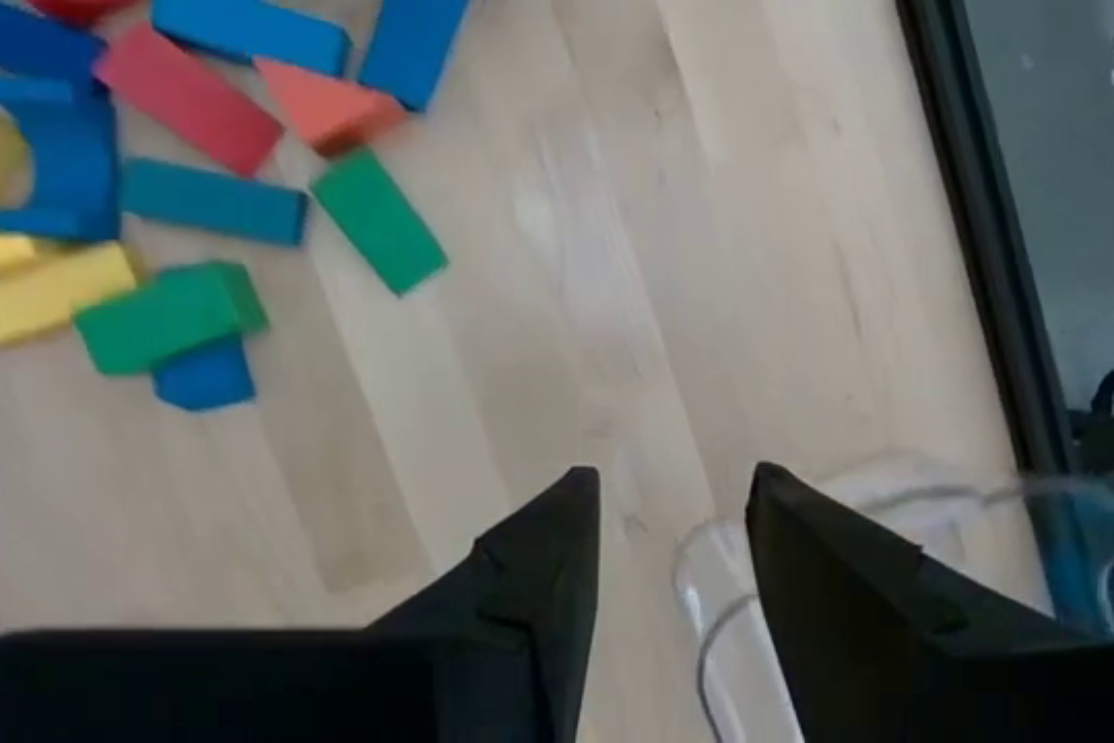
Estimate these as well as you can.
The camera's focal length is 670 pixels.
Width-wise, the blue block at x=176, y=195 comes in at 1.0 in.
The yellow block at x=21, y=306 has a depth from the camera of 10.8 in.
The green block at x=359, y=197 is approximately 1.2 in in width.
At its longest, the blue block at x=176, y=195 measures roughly 2.9 in.
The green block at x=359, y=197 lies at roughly 11.2 in from the camera.
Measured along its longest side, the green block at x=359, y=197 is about 2.4 in.
